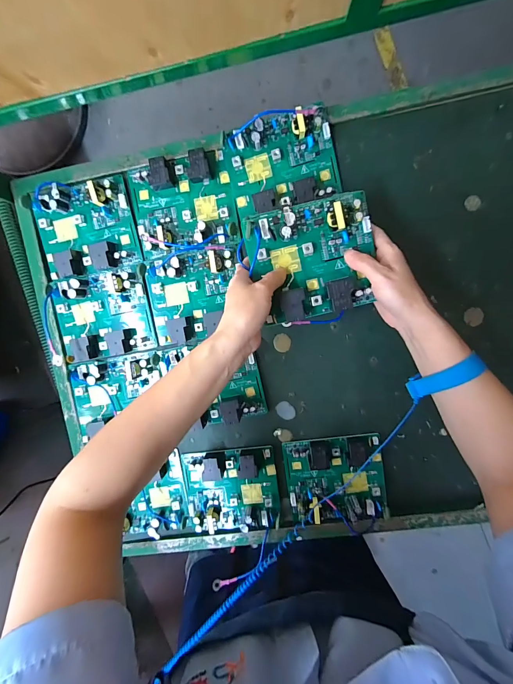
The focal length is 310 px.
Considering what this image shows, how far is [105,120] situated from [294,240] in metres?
1.074

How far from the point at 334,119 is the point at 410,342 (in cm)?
28.1

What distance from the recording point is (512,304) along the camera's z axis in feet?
1.271

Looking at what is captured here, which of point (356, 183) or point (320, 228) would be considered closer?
point (320, 228)

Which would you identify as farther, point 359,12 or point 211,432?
point 211,432

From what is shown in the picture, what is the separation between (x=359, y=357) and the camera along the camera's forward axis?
1.348ft

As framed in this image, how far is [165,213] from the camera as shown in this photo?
407mm

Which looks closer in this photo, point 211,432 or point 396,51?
point 211,432

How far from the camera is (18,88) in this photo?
0.812 feet

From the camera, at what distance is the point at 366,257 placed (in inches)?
12.31

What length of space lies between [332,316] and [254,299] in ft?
0.406

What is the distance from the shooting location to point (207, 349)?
0.276 metres

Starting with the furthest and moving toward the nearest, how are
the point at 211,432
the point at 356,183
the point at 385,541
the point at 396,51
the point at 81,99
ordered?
the point at 385,541 → the point at 396,51 → the point at 211,432 → the point at 356,183 → the point at 81,99

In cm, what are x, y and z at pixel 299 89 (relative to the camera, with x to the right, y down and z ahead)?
(13.5, -79.4, 98.2)

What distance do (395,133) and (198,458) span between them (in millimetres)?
485

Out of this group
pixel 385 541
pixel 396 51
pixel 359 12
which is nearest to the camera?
pixel 359 12

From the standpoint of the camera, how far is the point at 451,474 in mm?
418

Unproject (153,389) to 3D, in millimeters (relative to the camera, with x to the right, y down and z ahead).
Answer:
(-90, 42, 274)

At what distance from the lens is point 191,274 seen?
0.414 m

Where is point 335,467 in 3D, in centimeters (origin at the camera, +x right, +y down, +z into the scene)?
(10.8, 17.2, 42.8)

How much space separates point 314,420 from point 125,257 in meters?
0.335

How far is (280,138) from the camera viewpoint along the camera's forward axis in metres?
0.378

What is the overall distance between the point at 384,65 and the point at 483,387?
108.7 centimetres
